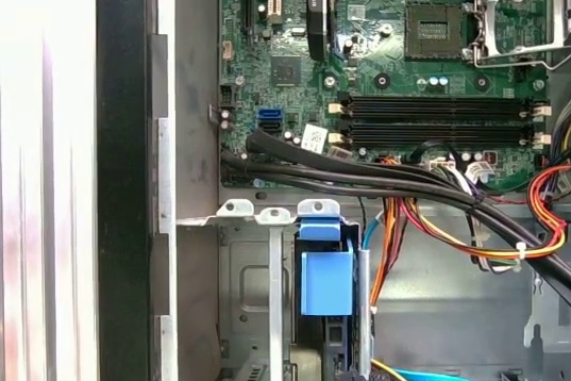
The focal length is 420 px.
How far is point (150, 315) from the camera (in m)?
0.16
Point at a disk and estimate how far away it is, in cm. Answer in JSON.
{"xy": [324, 282], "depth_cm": 17.3}
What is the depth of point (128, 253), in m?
0.15
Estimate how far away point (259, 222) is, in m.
0.17
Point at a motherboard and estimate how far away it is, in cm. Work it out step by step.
Location: (404, 53)
Edges: (220, 73), (546, 73)
Apparent size = 546 - 220 = 326 px
True size ≈ 24.2 cm
Distance from the camera = focal length · true size / apparent size = 420 · 24.2 / 326 = 31.2 cm
